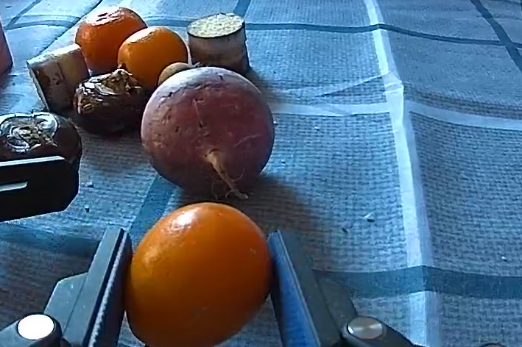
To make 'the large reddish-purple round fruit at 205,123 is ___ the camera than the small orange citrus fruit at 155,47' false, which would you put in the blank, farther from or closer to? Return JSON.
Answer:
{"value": "farther from"}
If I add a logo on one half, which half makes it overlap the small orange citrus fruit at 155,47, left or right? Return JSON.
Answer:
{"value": "left"}
